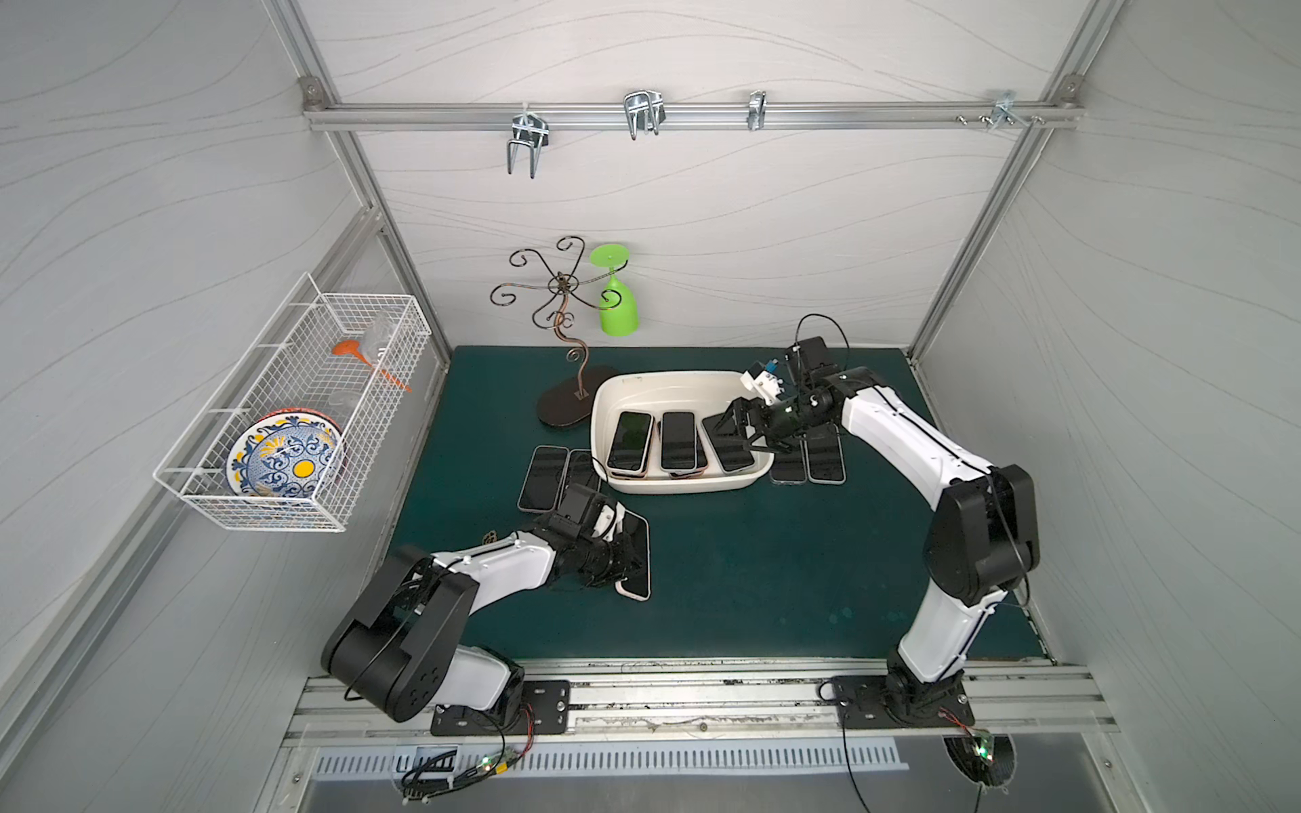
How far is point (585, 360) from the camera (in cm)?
105.9
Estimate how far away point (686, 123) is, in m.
0.814
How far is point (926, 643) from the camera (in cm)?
61.5
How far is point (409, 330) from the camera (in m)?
0.762
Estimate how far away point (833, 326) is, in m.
0.737
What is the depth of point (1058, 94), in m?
0.798
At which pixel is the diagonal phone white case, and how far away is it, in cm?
(824, 464), 100.8 cm
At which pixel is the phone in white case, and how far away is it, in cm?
(782, 471), 101.2 cm
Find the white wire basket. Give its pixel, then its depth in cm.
(286, 437), 63.1 cm
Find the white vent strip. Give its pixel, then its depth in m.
(870, 755), 0.716 m
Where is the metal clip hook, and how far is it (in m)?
(645, 109), 0.785 m
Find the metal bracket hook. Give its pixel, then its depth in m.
(1004, 103), 0.781 m
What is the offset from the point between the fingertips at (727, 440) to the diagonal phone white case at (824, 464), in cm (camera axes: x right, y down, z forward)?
21.6, 6.1, 13.6
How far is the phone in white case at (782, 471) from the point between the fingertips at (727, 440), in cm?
20.6
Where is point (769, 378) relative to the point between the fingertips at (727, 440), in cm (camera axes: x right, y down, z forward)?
6.7, -10.7, -3.4
